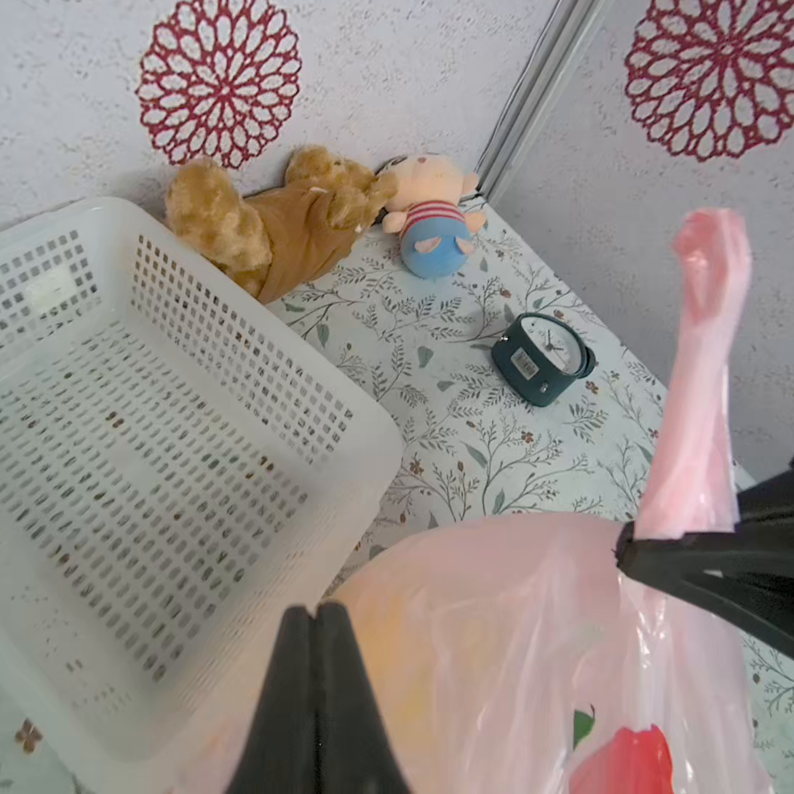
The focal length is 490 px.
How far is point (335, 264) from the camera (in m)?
0.549
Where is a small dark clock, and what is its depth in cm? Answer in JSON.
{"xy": [543, 362], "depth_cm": 51.1}
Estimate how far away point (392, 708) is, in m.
0.174
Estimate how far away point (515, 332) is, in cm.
52.7
